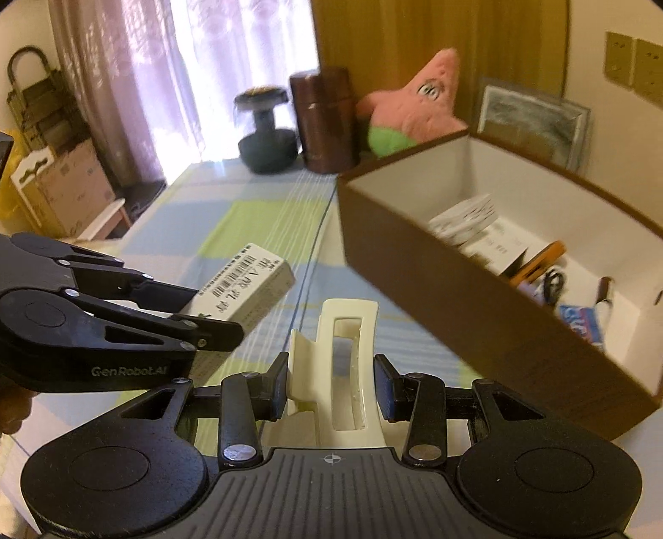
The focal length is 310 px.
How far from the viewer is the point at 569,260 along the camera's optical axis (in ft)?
1.114

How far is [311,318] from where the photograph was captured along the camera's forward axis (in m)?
0.331

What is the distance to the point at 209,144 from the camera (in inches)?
60.15

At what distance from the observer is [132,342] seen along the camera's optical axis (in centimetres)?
10.1

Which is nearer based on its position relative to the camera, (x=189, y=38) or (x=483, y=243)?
(x=483, y=243)

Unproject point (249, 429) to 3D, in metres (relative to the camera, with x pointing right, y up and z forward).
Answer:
(-0.019, -0.036, 0.064)

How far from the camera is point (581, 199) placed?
0.290 metres

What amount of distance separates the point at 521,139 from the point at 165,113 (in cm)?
168.5

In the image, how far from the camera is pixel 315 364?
0.135 m

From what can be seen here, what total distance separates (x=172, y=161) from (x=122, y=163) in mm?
435

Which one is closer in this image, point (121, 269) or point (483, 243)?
point (121, 269)

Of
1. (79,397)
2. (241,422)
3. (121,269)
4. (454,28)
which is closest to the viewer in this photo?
(241,422)

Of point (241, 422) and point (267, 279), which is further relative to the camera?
point (267, 279)

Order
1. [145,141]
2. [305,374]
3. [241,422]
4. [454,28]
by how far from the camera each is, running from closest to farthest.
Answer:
[241,422] < [305,374] < [454,28] < [145,141]

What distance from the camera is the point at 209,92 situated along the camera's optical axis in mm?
1330

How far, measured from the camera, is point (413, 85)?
1.557 feet

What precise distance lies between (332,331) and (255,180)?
1.667 feet

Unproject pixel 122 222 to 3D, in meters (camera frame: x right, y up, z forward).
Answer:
(-1.134, 0.272, 1.443)

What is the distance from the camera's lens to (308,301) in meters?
0.349

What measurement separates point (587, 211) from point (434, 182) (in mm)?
213

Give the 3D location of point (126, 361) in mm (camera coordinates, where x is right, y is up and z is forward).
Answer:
(-71, -31, 89)

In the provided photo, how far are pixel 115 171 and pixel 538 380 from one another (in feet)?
7.697

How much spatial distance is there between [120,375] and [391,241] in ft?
0.769
